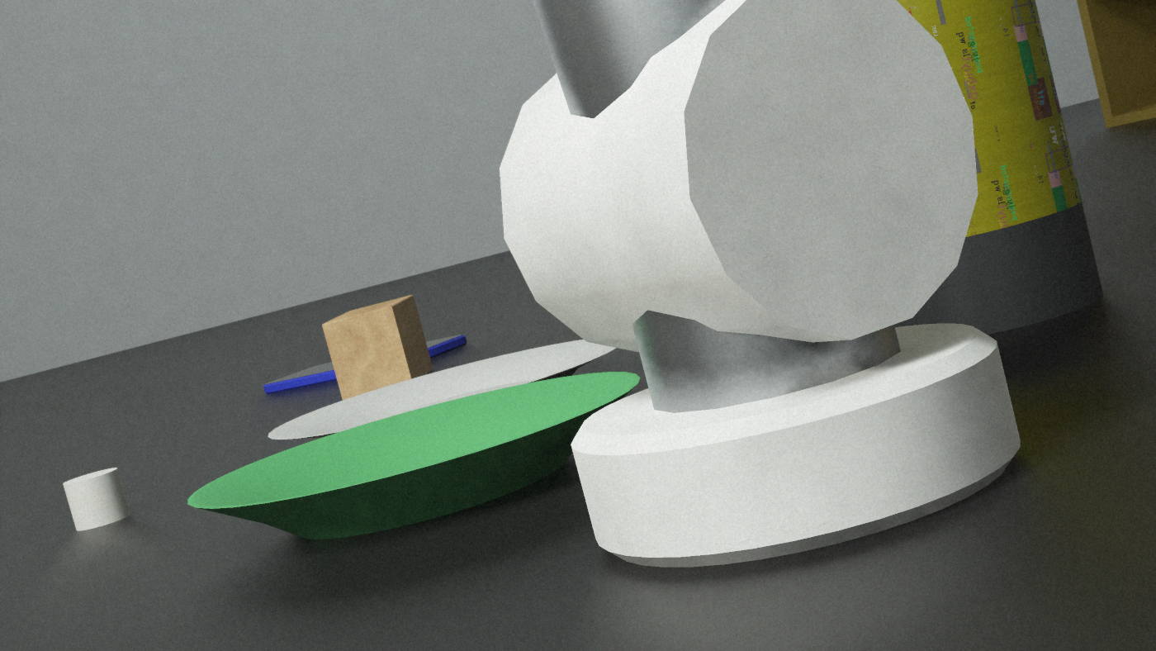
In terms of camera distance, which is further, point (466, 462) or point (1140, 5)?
point (1140, 5)

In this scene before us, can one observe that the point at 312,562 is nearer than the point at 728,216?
No

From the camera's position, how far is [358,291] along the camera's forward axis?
3324 mm

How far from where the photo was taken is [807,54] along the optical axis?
0.396 m

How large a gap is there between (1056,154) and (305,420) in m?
0.416

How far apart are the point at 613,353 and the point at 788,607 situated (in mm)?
591

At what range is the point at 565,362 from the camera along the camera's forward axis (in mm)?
867

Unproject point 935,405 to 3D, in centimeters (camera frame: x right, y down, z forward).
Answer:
(8.7, 1.9, 39.6)

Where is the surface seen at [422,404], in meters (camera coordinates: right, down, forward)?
(-0.085, 0.043, 0.893)

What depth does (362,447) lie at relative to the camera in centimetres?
68.3

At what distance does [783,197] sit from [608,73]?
57 mm

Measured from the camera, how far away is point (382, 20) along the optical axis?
3.379 meters

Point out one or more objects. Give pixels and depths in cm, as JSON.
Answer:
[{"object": "cylinder", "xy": [97, 499], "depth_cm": 77.1}]

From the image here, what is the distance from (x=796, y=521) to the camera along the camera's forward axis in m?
0.390

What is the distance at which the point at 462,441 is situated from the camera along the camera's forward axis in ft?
2.218

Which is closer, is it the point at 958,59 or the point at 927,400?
the point at 927,400

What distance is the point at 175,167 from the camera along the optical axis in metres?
3.438
